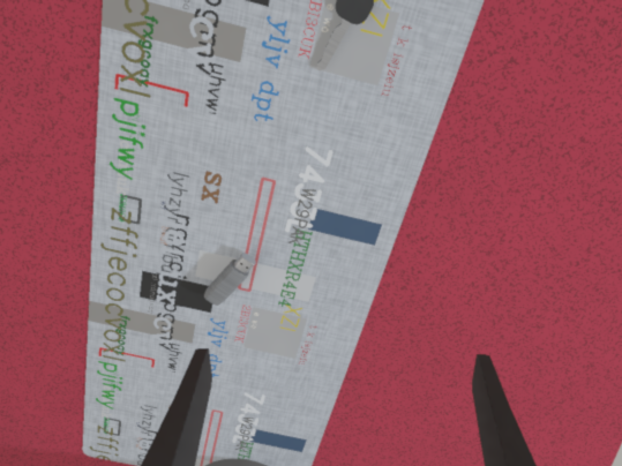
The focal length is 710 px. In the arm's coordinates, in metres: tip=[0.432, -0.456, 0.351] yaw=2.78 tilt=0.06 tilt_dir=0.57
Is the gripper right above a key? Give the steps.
Key: pixel (349, 16)
Spot straight below the gripper: (367, 3)
Error right in the picture ~ -0.010 m
Error up in the picture ~ -0.008 m
Picture right, in the arm's axes = (cos(yaw), sin(yaw)) = (cos(2.78), sin(2.78)) = (-0.935, 0.354)
Picture up, in the arm's axes = (-sin(yaw), cos(yaw)) = (-0.354, -0.935)
Move = error right * picture right + error up * picture up = -0.010 * (-0.935, 0.354) + (-0.008) * (-0.354, -0.935) = (0.012, 0.004) m
Goal = tip + move = (0.432, -0.456) + (0.012, 0.004) = (0.444, -0.452) m
Distance to move = sqrt(0.012**2 + 0.004**2) = 0.013 m
Lined up (within 0.02 m)? 0.013 < 0.02, so yes
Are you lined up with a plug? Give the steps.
Plug: pixel (229, 279)
Spot straight below the gripper: (367, 3)
Error right in the picture ~ -0.088 m
Error up in the picture ~ -0.187 m
Picture right, in the arm's axes = (cos(yaw), sin(yaw)) = (cos(2.78), sin(2.78)) = (-0.935, 0.354)
Picture up, in the arm's axes = (-sin(yaw), cos(yaw)) = (-0.354, -0.935)
Move = error right * picture right + error up * picture up = -0.088 * (-0.935, 0.354) + (-0.187) * (-0.354, -0.935) = (0.148, 0.144) m
Goal = tip + move = (0.432, -0.456) + (0.148, 0.144) = (0.580, -0.312) m
Distance to move = sqrt(0.148**2 + 0.144**2) = 0.206 m
Lined up (within 0.02 m)? 0.206 >= 0.02, so no
